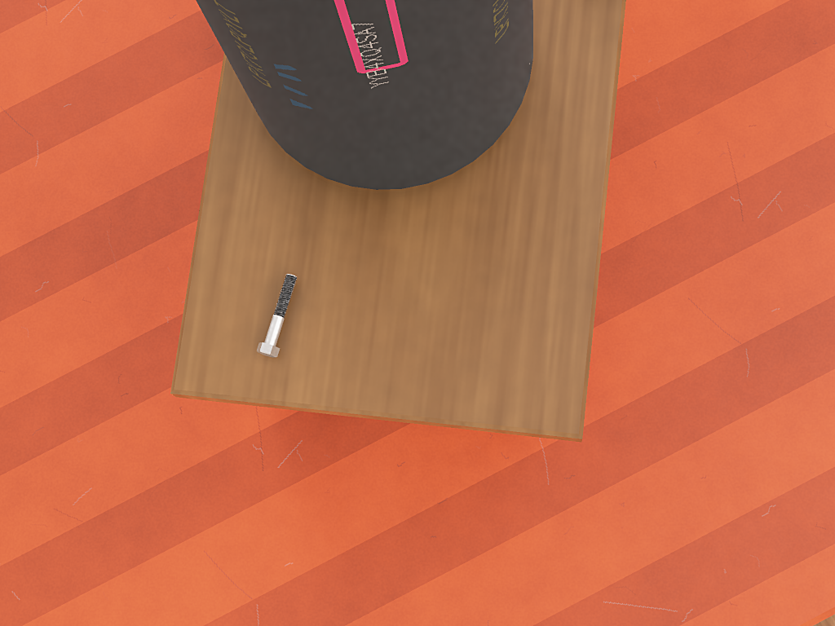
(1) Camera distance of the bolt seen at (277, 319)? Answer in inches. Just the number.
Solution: 14
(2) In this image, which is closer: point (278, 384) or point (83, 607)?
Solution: point (278, 384)
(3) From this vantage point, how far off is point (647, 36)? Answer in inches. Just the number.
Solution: 19
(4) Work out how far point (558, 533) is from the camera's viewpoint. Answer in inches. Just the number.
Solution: 18
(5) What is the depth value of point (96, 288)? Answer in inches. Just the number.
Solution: 19
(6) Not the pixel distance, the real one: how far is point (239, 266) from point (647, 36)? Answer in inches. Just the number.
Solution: 7
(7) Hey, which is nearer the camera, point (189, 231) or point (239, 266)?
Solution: point (239, 266)
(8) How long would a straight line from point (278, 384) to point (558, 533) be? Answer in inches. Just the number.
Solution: 5
